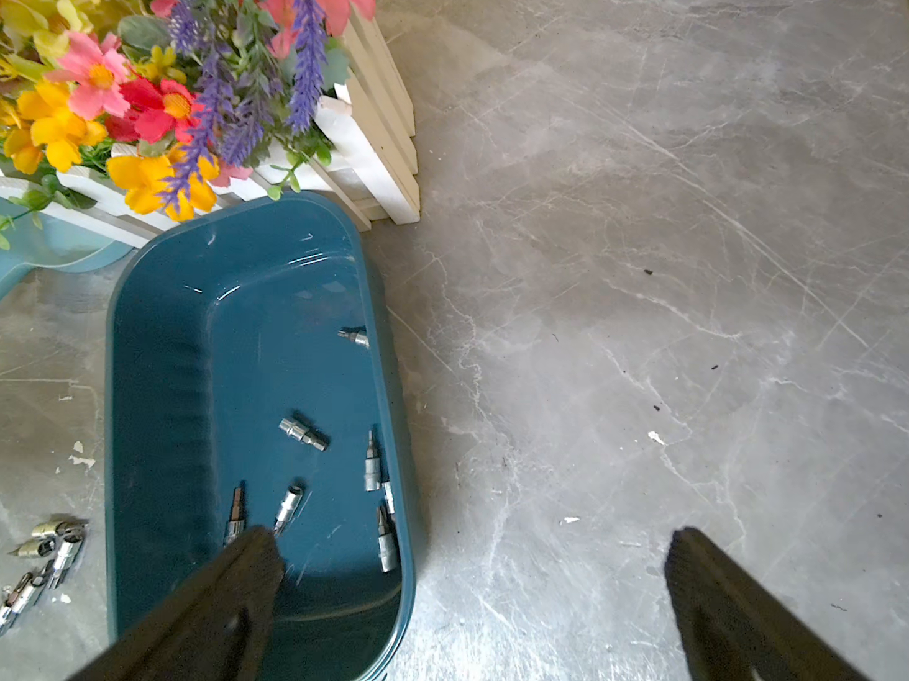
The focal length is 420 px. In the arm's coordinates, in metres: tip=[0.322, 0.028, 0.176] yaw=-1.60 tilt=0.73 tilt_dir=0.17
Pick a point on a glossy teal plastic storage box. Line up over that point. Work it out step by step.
Glossy teal plastic storage box: at (238, 297)
Where the gripper would land: (515, 471)
Offset right in the image ≈ -0.203 m
Offset up in the image ≈ 0.110 m
Image right, in the arm's axes = (cos(yaw), sin(yaw)) = (cos(-1.60), sin(-1.60)) = (-0.029, -1.000)
Image up, in the arm's axes = (-sin(yaw), cos(yaw)) = (1.000, -0.029)
Move = offset right * image right + offset up * image up = -0.203 * (-0.029, -1.000) + 0.110 * (1.000, -0.029) = (0.116, 0.200) m
Goal = tip + move = (0.322, 0.028) + (0.116, 0.200) = (0.438, 0.228) m
Length of the move = sqrt(0.116^2 + 0.200^2) = 0.231 m
Lined up already (within 0.02 m)? 0.231 >= 0.02, so no
